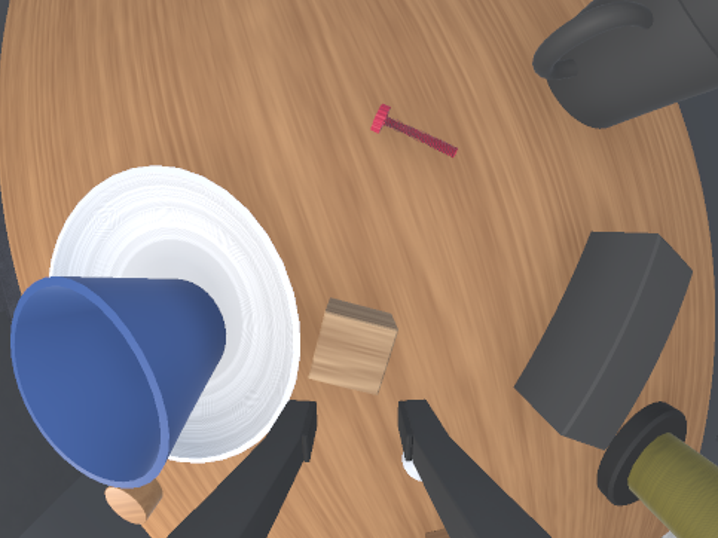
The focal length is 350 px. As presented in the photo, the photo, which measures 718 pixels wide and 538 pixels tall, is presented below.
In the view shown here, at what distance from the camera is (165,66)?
0.154 m

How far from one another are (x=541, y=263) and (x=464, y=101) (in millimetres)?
95

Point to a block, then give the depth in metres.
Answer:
(605,335), 0.124 metres

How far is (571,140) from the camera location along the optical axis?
0.531 feet

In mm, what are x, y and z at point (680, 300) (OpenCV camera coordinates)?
(155, 15, 115)

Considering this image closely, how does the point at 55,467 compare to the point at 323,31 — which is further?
the point at 55,467

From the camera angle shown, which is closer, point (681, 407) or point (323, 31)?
point (323, 31)

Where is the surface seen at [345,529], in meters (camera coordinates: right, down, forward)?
(-0.009, 0.175, 0.186)

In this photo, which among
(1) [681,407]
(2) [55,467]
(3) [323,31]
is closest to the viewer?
(3) [323,31]

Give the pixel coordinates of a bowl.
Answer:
(214, 259)

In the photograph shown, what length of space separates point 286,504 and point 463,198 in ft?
0.696

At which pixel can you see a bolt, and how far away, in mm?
(415, 133), 152 mm

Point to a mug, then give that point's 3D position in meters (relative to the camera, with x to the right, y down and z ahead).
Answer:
(641,55), at (0.116, -0.089, 0.089)

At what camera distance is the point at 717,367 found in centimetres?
114.3

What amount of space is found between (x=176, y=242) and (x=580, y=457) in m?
0.292

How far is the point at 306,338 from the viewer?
0.171 meters

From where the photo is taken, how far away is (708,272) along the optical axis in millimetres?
172

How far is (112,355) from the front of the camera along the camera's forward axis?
5.28 inches

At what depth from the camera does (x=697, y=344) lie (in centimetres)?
17.8

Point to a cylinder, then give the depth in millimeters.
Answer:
[134,501], 153 millimeters

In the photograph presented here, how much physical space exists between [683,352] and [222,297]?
0.324 metres

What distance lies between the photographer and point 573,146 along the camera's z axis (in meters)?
0.162

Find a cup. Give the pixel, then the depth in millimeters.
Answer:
[103,373], 125 millimeters
